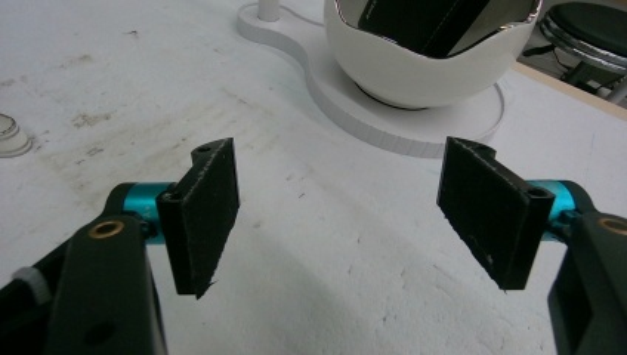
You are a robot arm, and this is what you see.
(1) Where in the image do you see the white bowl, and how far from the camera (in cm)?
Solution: (422, 73), 18.5cm
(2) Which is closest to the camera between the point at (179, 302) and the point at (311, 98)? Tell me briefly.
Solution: The point at (179, 302).
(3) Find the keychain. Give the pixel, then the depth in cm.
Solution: There isn't a keychain in this view.
